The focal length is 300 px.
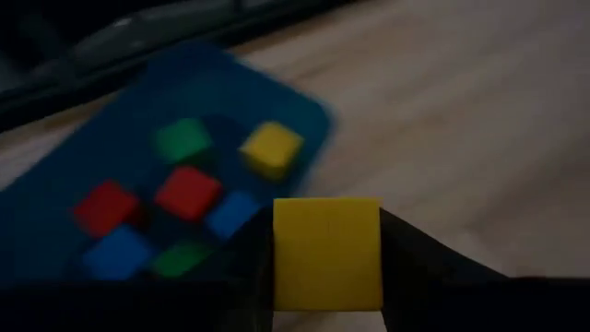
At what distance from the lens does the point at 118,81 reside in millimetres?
261

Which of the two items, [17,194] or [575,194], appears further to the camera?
[575,194]

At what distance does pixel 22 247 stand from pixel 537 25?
0.508m

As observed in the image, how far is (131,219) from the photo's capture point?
18.8cm

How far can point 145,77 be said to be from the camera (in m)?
0.197

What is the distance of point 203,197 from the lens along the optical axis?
0.617ft

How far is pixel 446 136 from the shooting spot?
26.5 cm

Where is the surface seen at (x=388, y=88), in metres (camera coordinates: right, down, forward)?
(0.088, -0.077, 0.285)

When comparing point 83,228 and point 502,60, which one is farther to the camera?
point 502,60

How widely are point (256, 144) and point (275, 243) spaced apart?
0.381 ft

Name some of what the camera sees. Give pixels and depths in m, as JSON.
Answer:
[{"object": "yellow cube", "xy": [328, 254], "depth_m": 0.080}, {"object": "bin", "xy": [83, 166], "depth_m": 0.182}]

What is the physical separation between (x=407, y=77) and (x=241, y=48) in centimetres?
16.5

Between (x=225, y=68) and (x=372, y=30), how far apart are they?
18.6 cm

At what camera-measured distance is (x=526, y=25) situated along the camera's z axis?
0.339 metres

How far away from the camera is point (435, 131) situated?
26.7cm

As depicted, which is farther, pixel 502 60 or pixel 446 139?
pixel 502 60

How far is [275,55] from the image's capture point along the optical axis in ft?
0.964

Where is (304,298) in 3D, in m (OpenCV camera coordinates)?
(0.002, 0.034, 0.079)
